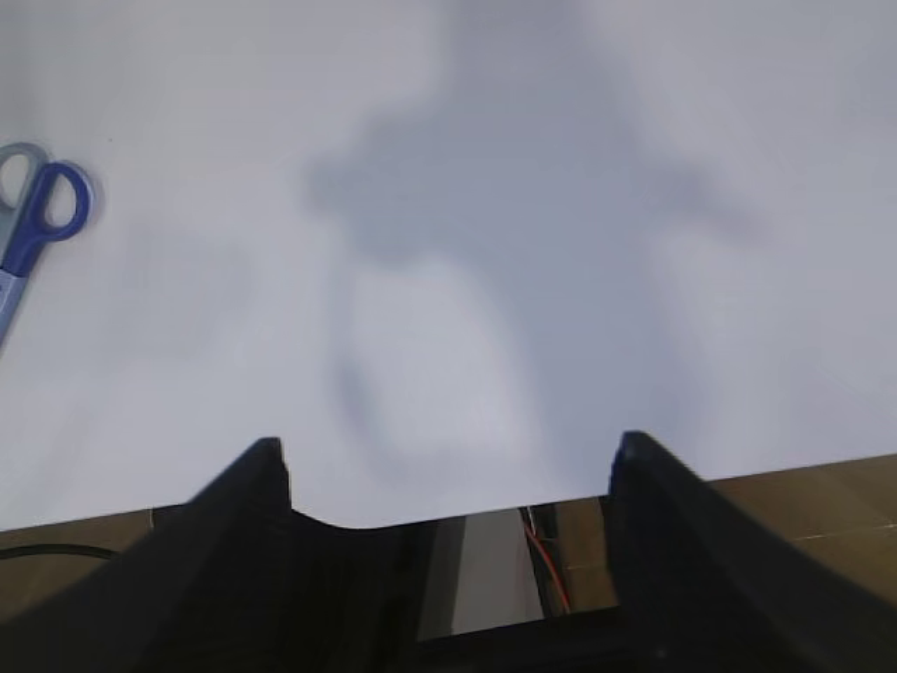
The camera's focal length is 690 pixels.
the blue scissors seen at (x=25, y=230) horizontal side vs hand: left
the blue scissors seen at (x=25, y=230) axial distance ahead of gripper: 20 cm
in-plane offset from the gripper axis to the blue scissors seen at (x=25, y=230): left: 18 cm, down: 2 cm
